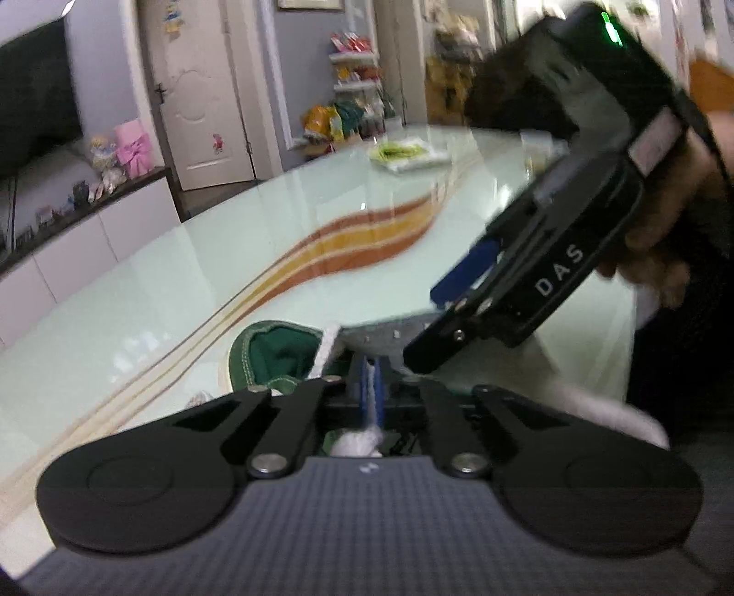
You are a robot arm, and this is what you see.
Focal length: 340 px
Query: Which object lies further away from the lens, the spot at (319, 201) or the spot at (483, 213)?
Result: The spot at (319, 201) sits farther back.
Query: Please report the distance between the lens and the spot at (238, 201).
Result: The depth is 61.0 centimetres.
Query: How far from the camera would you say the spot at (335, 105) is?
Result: The spot at (335, 105) sits about 237.6 centimetres away.
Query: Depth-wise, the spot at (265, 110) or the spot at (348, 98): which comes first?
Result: That's the spot at (265, 110).
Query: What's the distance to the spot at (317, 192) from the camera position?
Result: Somewhere near 58.8 centimetres.
